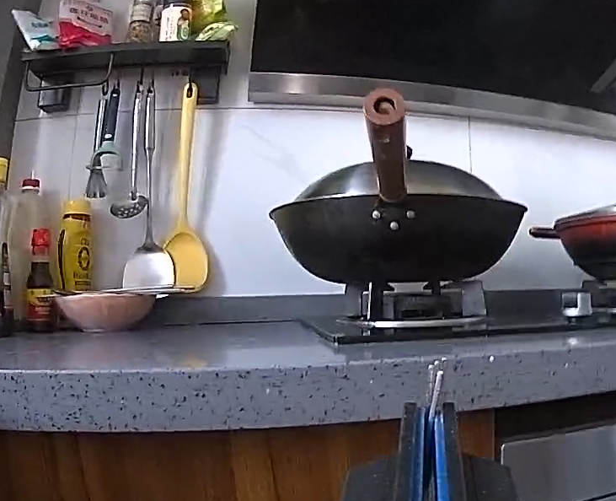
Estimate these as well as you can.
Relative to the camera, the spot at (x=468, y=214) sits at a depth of 60 centimeters.
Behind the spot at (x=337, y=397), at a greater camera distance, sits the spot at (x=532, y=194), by 67 centimeters.
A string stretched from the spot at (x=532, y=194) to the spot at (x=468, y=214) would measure 52 centimeters.
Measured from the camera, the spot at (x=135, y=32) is 85 centimeters away.
